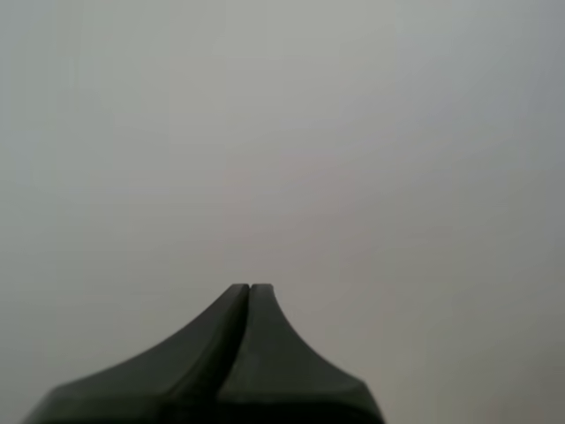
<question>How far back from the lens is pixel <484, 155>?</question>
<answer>Somewhere near 31.3 centimetres.</answer>
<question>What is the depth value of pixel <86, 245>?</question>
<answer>It's about 36.2 centimetres away.</answer>
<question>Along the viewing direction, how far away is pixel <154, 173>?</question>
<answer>Its depth is about 34.2 centimetres.</answer>
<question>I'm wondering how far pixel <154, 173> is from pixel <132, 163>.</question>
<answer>Looks like 2.3 centimetres.</answer>
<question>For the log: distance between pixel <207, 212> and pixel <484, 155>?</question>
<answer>About 26.8 centimetres, straight-line.</answer>
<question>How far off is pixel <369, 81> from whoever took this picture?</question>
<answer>30.8 centimetres from the camera.</answer>
